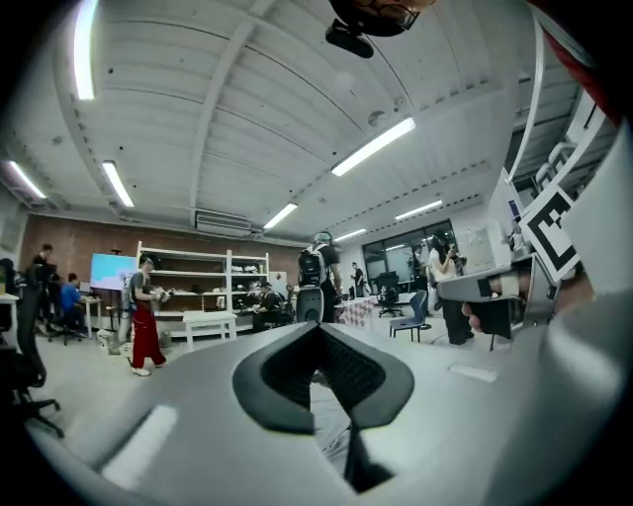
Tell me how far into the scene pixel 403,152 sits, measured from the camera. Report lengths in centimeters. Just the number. 196.4
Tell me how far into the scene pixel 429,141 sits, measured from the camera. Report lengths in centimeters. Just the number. 166.7
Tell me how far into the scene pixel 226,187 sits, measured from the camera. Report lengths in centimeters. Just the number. 244.2
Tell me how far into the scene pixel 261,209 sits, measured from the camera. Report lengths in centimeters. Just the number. 339.2
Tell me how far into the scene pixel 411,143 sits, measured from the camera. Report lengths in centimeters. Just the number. 176.8
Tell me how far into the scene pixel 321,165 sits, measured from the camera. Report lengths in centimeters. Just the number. 225.6
